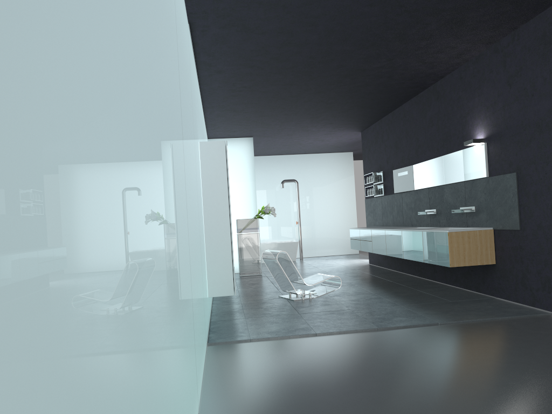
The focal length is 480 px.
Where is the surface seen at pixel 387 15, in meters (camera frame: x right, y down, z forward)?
(1.35, -2.45, 5.80)

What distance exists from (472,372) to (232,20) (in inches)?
179

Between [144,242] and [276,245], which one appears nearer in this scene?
[144,242]

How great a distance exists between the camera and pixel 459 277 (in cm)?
847

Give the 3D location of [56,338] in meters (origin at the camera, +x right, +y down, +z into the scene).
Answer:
(-0.33, 0.18, 0.71)

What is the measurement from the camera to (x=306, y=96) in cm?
934

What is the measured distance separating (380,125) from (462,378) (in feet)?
29.4

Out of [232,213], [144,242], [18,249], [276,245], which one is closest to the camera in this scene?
[18,249]

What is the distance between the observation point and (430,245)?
785 cm

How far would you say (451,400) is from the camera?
352 centimetres

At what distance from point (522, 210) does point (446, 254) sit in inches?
49.0

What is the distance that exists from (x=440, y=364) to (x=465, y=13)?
4218mm

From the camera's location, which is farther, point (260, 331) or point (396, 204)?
point (396, 204)

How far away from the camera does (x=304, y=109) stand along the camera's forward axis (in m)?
10.5

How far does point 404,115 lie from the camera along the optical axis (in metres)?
10.5

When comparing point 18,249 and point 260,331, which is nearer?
point 18,249

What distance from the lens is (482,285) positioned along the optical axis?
773 cm

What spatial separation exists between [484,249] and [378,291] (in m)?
2.10

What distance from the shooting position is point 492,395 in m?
3.57

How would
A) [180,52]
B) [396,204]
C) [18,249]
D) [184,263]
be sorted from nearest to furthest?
[18,249] < [184,263] < [180,52] < [396,204]

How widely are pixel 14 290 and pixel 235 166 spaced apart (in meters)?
12.8

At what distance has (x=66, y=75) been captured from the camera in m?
0.83

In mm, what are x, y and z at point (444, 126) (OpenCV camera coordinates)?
(3071, -1644, 8686)
